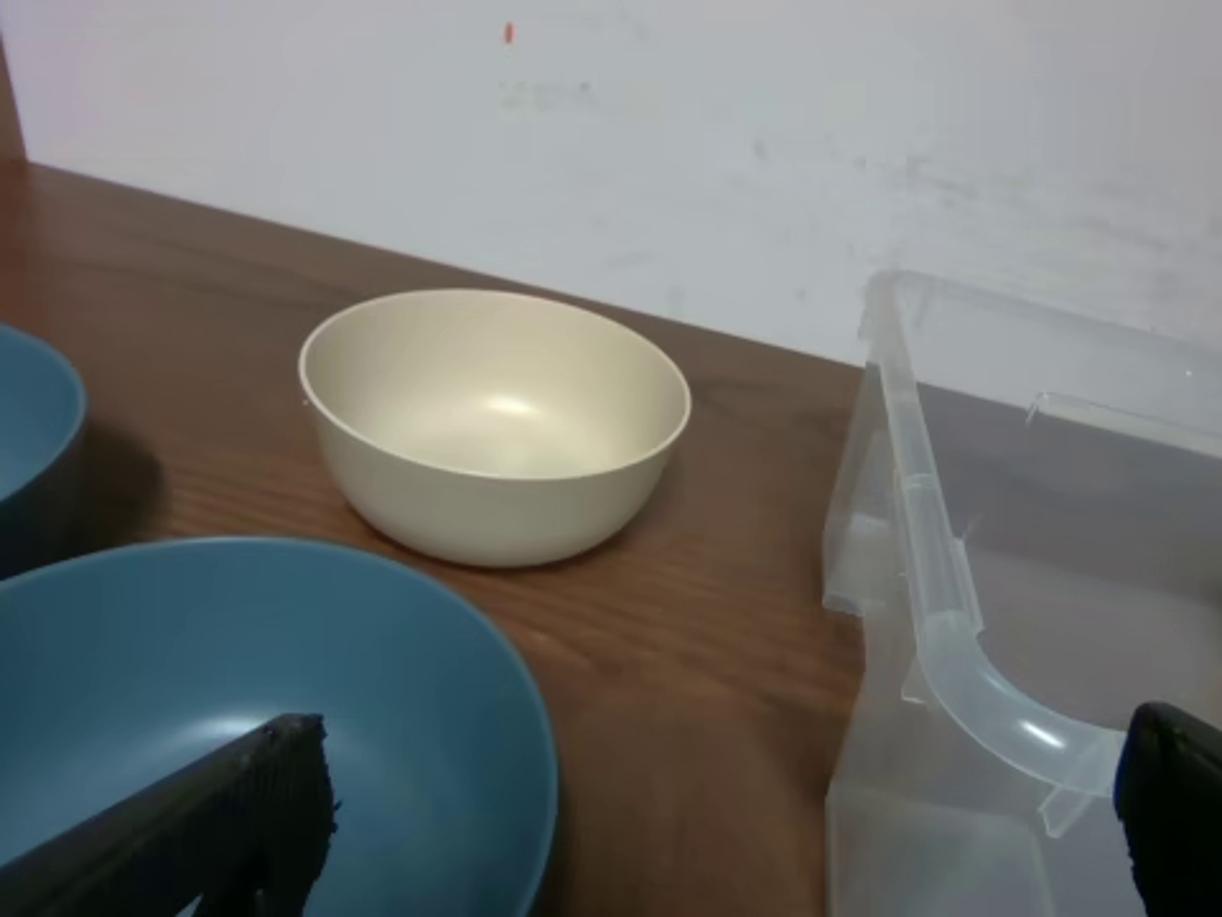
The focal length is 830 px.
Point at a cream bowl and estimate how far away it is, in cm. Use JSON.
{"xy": [502, 408], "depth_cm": 43.9}
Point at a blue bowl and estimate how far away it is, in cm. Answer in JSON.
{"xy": [123, 658], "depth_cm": 24.7}
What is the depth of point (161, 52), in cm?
55.3
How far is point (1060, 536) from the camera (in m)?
0.434
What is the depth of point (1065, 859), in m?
0.186
